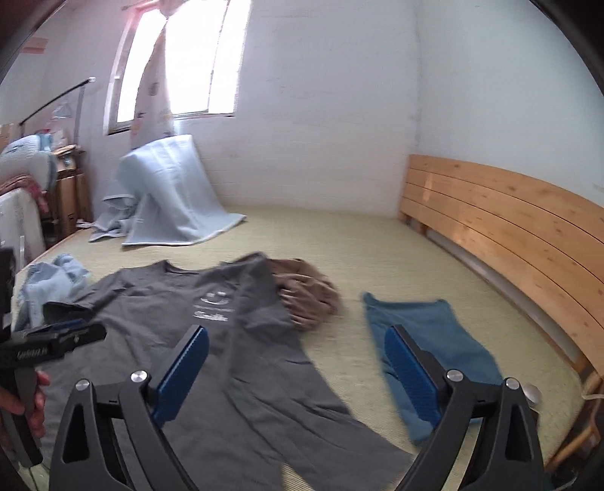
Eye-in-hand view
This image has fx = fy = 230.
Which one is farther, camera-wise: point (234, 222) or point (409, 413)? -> That would be point (234, 222).
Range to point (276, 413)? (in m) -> 0.274m, roughly.
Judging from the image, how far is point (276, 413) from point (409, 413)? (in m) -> The distance is about 0.196m.
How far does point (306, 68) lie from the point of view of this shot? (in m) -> Around 1.011m.
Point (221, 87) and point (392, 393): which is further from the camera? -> Point (221, 87) is deeper.
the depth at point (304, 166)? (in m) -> Somewhere near 1.277m.
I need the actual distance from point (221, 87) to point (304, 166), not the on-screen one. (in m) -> Roughly 0.761m.
